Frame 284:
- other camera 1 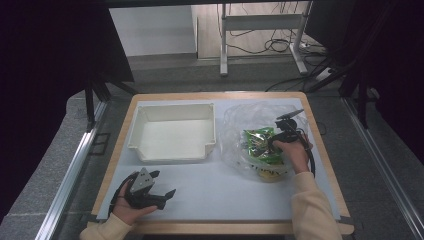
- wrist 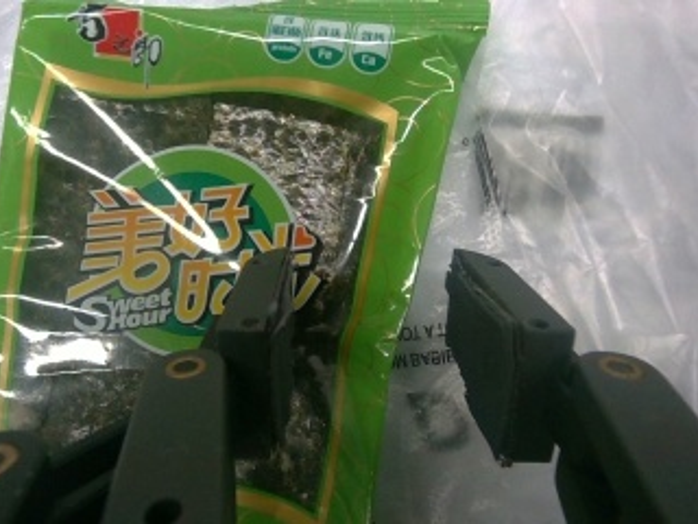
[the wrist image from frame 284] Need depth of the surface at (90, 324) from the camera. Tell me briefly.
Maybe 10.9 centimetres.
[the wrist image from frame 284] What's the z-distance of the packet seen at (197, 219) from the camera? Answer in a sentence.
That's 10.9 centimetres.
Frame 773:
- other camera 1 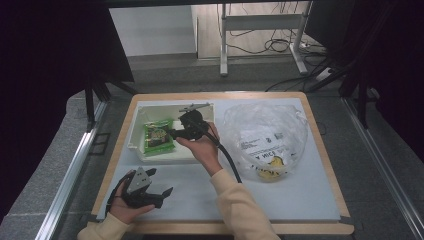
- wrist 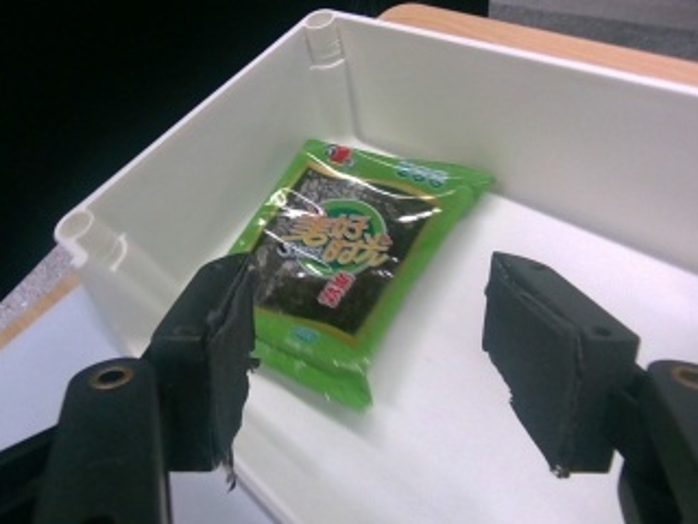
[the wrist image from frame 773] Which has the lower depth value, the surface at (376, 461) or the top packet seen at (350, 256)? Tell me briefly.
Going with the surface at (376, 461).
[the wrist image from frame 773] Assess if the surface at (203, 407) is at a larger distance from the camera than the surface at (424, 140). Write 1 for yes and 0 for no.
0
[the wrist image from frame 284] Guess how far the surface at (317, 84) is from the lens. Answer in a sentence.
It's roughly 10.5 centimetres from the lens.
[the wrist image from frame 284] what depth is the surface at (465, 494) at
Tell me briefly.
Depth: 11.3 centimetres.
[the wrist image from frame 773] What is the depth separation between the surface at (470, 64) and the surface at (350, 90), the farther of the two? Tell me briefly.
Around 6.7 centimetres deeper.
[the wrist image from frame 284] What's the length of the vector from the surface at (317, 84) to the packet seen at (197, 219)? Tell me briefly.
Somewhere around 4.1 centimetres.
